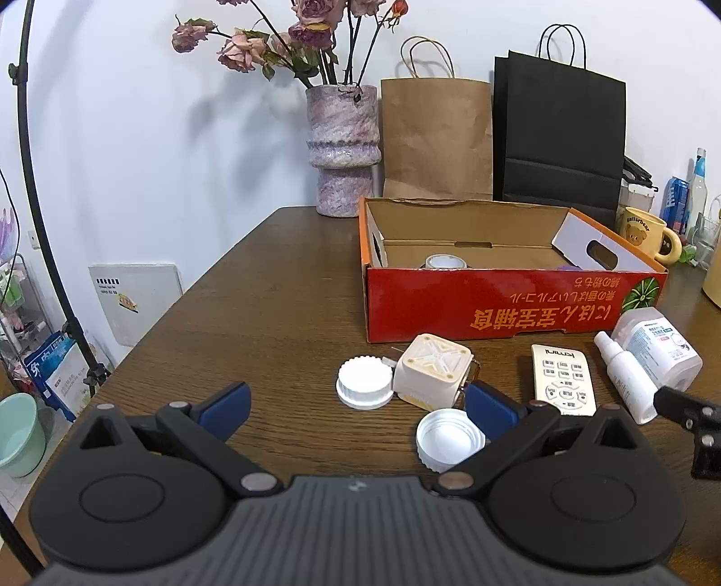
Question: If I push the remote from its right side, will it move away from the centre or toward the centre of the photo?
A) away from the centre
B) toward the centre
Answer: B

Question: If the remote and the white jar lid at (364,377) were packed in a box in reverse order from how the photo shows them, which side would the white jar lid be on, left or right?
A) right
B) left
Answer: A

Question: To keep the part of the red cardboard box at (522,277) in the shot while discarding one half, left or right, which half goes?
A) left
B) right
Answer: A

